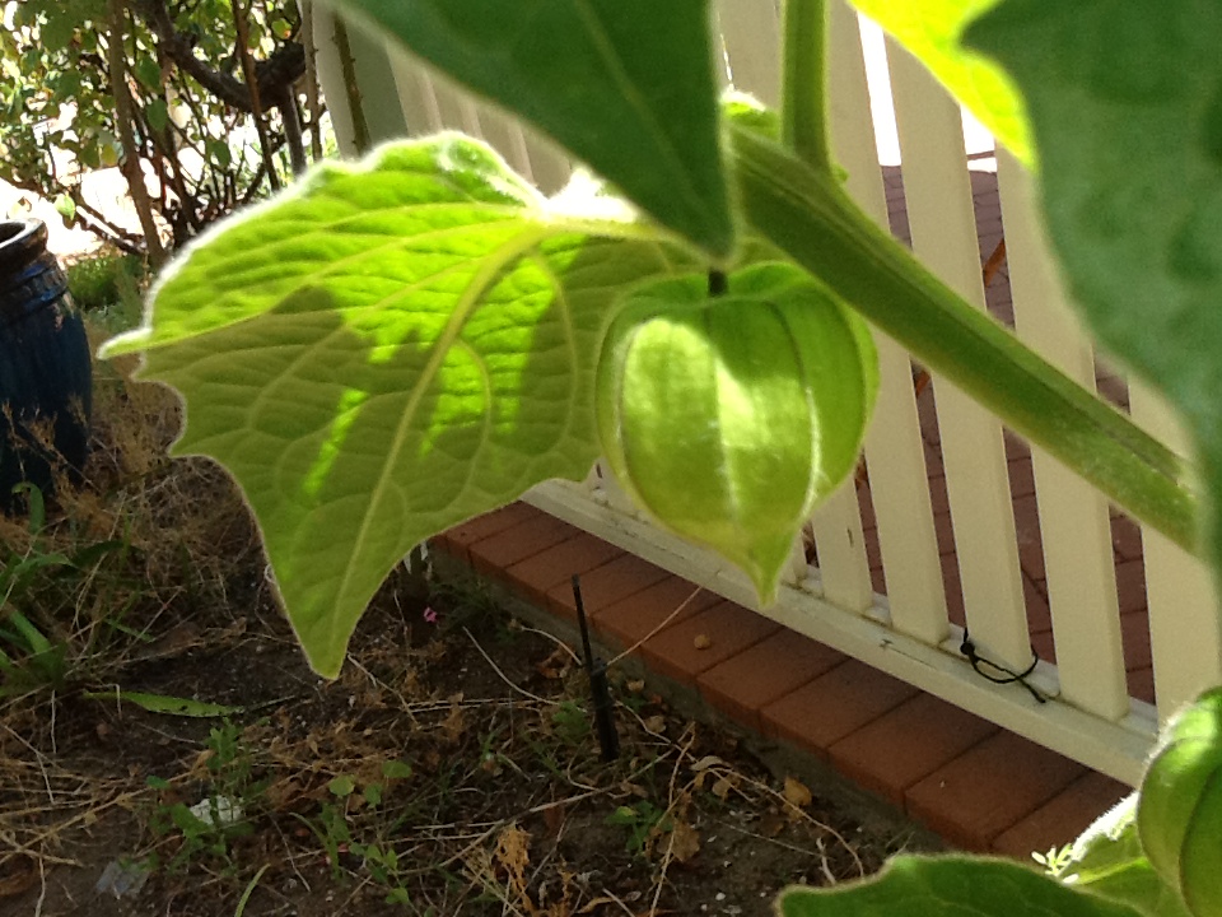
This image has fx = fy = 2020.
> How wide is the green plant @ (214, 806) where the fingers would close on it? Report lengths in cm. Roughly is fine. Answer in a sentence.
The green plant @ (214, 806) is roughly 11 centimetres across.
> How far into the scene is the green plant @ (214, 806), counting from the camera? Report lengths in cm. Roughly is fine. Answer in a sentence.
The estimated depth of the green plant @ (214, 806) from the camera is 195 centimetres.
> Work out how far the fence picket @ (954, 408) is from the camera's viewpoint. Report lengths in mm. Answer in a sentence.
From where the picture was taken, the fence picket @ (954, 408) is about 1812 millimetres away.
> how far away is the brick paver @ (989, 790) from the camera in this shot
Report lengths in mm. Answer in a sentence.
Measured from the camera, the brick paver @ (989, 790) is 1761 millimetres away.
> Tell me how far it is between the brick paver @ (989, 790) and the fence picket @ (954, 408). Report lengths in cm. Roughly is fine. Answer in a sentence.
Measured point to point, the brick paver @ (989, 790) and the fence picket @ (954, 408) are 34 centimetres apart.
